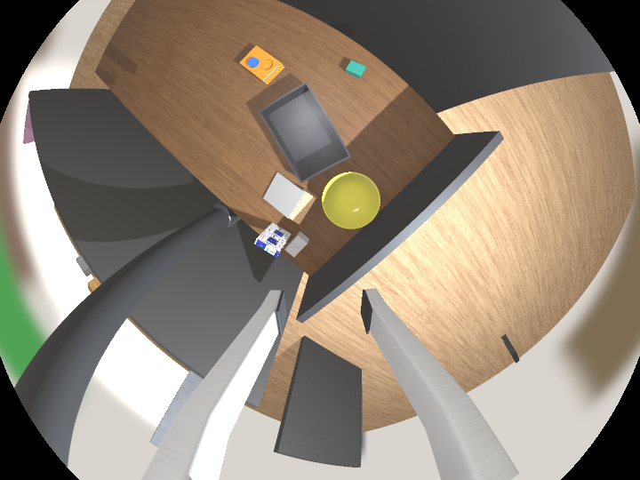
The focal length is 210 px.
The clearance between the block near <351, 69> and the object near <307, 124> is 104 millimeters.
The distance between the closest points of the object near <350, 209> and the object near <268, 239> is 132 millimeters.
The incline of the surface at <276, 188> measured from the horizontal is 17 deg.
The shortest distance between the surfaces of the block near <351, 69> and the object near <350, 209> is 259 millimeters.
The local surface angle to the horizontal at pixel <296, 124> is 0 deg.
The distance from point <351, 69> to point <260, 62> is 242 millimeters.
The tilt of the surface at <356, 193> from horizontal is 1 deg.
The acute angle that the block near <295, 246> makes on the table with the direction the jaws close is 48 deg.
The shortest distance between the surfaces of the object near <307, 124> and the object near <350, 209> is 25 millimeters.
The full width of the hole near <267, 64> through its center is 35 millimeters.
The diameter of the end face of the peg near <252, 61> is 30 millimeters.
